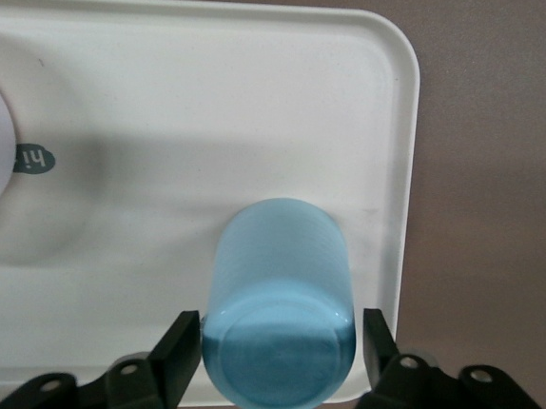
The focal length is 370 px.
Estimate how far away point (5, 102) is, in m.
0.180
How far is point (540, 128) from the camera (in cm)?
20.4
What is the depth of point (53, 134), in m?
0.185
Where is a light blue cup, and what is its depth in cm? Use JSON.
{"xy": [278, 310], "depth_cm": 12.4}
